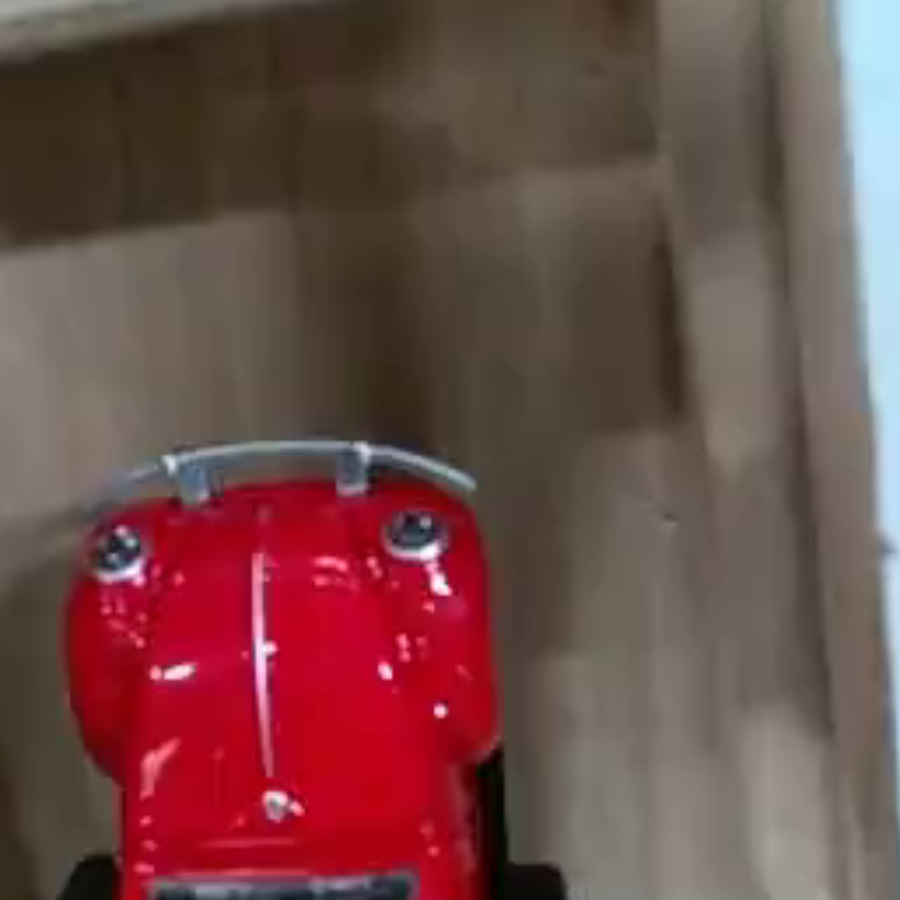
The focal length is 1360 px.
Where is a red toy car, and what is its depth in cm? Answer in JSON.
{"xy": [278, 642], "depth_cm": 13.2}
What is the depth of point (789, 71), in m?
0.11
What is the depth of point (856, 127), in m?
0.09
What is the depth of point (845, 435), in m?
0.11
